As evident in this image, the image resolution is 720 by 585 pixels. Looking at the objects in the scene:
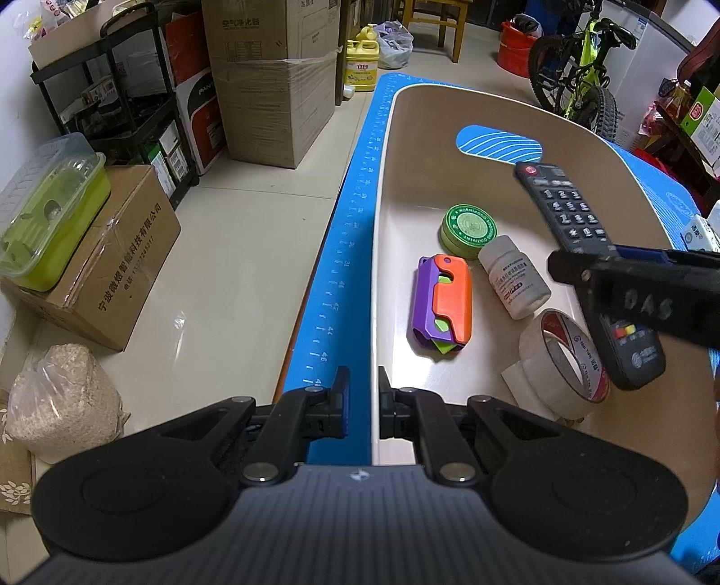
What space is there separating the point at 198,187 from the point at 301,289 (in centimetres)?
50.7

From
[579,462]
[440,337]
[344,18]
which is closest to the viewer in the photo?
[579,462]

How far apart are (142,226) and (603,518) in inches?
33.21

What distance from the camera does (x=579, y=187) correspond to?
244mm

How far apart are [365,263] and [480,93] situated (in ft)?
0.542

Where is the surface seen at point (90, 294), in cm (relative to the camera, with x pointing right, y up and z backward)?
(-53.9, 0.2, -51.2)

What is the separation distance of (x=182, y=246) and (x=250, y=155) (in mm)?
367

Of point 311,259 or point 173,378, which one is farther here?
point 311,259

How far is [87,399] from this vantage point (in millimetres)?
465

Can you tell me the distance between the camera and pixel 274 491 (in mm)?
51

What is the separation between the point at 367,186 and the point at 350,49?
117.5cm

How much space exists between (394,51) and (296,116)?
0.888 meters

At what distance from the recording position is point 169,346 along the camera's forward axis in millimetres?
673

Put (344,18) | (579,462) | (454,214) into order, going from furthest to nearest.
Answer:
(344,18) → (454,214) → (579,462)

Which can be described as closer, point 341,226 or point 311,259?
point 341,226

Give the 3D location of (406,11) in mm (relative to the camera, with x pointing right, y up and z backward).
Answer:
(242, 1479, -1268)

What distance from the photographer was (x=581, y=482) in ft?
0.146

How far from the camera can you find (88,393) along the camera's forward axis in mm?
475

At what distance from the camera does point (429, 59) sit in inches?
60.48

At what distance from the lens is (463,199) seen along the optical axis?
289 mm

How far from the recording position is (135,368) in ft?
2.086

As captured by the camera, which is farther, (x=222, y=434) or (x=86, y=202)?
(x=86, y=202)

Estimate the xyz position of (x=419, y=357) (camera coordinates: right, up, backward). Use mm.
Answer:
(41, -43, -226)
